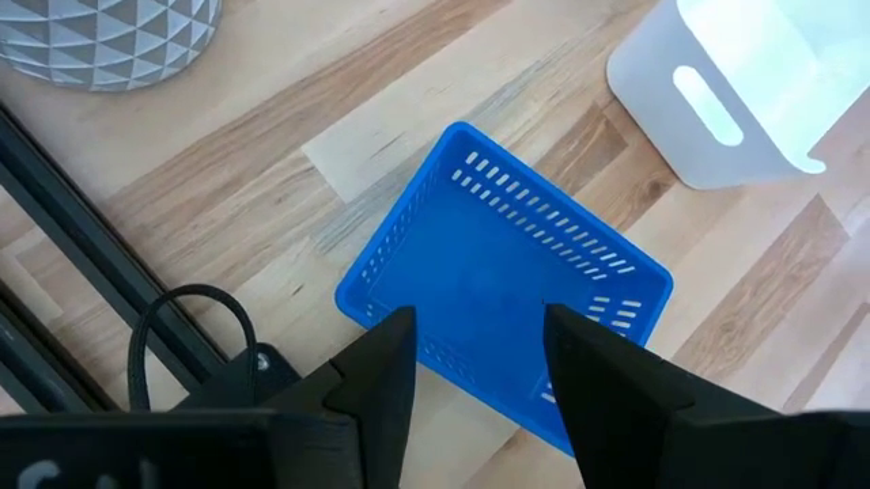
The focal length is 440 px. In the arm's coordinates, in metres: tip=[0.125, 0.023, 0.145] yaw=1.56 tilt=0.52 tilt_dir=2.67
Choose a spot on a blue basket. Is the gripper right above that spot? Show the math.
Blue basket: pixel (487, 249)
Going straight down, the gripper lands at: (391, 310)
Error right in the picture ~ 0.061 m
Error up in the picture ~ 0.038 m
Picture right, in the arm's axes = (cos(yaw), sin(yaw)) = (cos(1.56), sin(1.56)) = (0.011, 1.000)
Picture up, in the arm's axes = (-sin(yaw), cos(yaw)) = (-1.000, 0.011)
Move = error right * picture right + error up * picture up = 0.061 * (0.011, 1.000) + 0.038 * (-1.000, 0.011) = (-0.037, 0.061) m
New position = tip + move = (0.125, 0.023) + (-0.037, 0.061) = (0.088, 0.084) m
Distance to move = sqrt((-0.037)**2 + 0.061**2) = 0.071 m
Lined up (within 0.02 m)? 0.071 >= 0.02, so no
